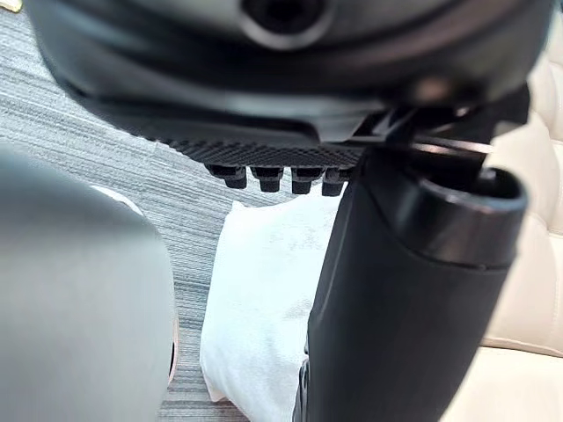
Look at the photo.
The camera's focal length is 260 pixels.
- Compare the depth of the spot at (124, 344) and the spot at (258, 249). Which is farther? Answer in a sentence.
- Seen from the camera, of the spot at (124, 344) and the spot at (258, 249) the further one is the spot at (258, 249).
- Compare the depth of the spot at (146, 162) and the spot at (245, 386). Which is farther? Answer in a sentence.
- Seen from the camera, of the spot at (146, 162) and the spot at (245, 386) the further one is the spot at (146, 162).
- Compare the depth of the spot at (242, 174) and the white cushion at (256, 300). Which is farther? Answer in a sentence.
- Seen from the camera, of the spot at (242, 174) and the white cushion at (256, 300) the further one is the white cushion at (256, 300).
- Compare the depth of the spot at (313, 225) and the spot at (321, 403). Which is farther? Answer in a sentence.
- Seen from the camera, of the spot at (313, 225) and the spot at (321, 403) the further one is the spot at (313, 225).
